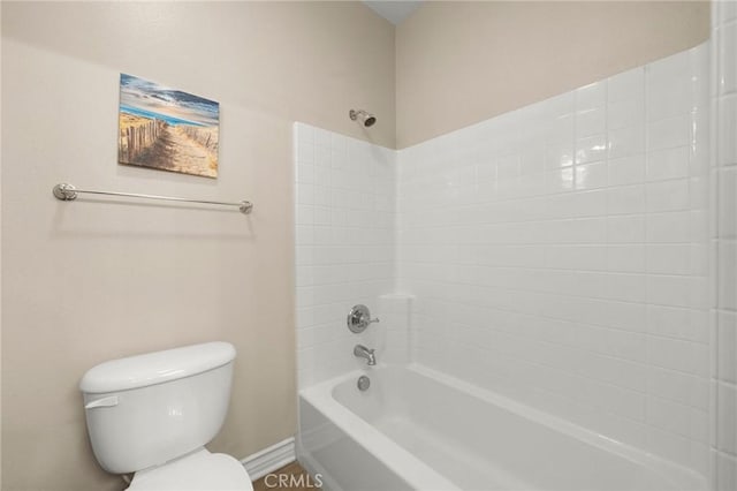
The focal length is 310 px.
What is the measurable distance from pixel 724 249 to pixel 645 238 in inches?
31.0

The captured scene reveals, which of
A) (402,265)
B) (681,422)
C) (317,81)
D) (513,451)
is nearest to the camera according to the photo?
(681,422)

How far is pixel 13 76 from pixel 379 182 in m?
1.53

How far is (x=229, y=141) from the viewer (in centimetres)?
137

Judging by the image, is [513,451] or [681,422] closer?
[681,422]

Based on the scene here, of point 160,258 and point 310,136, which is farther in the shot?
point 310,136

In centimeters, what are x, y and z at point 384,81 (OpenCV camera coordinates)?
(10, -107, 200)

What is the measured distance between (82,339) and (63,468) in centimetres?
43

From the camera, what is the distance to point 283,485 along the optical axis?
4.69ft

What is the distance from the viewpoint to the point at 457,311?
167 centimetres

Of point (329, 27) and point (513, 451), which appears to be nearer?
point (513, 451)

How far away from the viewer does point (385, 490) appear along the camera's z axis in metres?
1.05

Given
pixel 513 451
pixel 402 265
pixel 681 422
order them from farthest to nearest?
1. pixel 402 265
2. pixel 513 451
3. pixel 681 422

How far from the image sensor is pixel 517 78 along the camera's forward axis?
1436mm

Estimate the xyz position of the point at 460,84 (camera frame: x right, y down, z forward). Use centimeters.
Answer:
(50, -88, 168)

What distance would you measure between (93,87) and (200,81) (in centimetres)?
37

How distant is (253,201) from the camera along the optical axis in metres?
1.44

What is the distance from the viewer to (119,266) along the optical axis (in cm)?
112

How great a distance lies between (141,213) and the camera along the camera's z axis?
3.81 ft

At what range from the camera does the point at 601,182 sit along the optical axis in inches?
46.0

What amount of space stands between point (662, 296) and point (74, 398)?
6.69 feet

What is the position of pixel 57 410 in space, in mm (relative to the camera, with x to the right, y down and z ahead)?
(-1034, 549, 1017)

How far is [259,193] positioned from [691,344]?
1.73m
